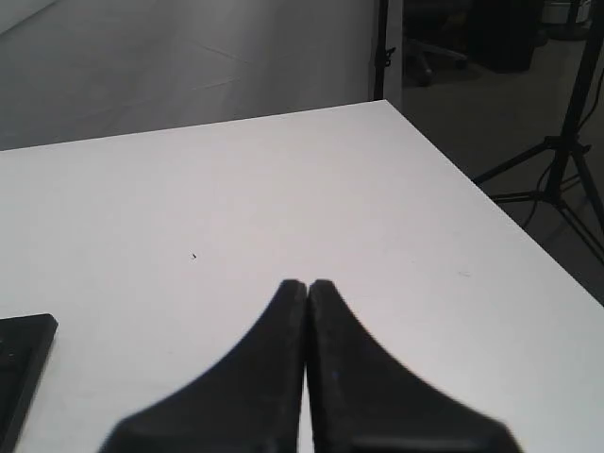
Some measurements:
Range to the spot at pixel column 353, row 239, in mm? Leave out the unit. 432
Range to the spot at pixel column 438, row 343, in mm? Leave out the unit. 327
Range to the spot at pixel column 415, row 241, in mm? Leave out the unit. 425
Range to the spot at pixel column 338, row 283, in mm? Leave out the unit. 384
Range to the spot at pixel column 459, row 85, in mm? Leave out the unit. 2584
